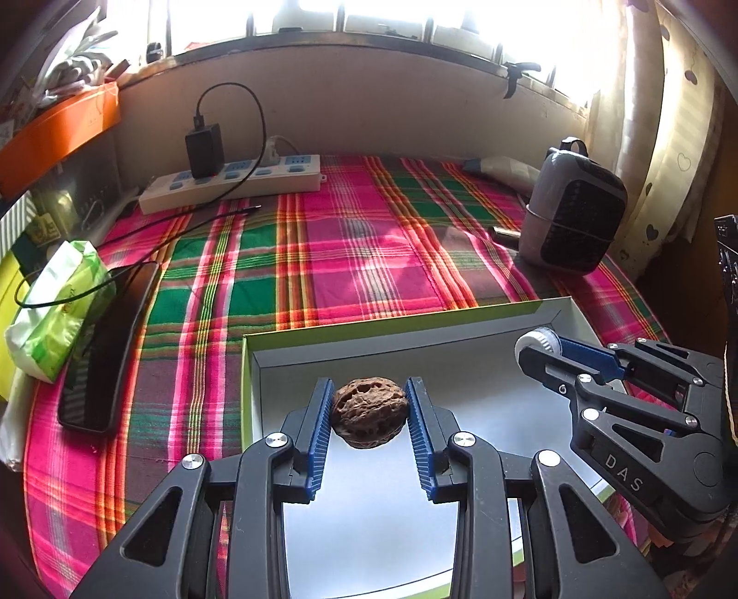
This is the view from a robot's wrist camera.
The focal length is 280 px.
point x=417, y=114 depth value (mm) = 384
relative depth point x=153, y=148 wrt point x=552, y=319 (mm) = 101
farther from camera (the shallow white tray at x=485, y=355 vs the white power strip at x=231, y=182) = white power strip
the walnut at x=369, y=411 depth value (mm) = 98
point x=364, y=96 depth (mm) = 352
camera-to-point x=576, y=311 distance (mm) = 184
